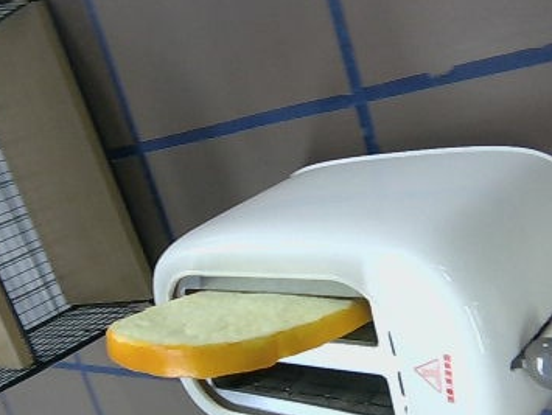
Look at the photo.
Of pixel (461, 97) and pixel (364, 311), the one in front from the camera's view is pixel (364, 311).
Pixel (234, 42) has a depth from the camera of five hundred forty-four millimetres.
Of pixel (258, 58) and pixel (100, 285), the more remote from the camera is pixel (100, 285).
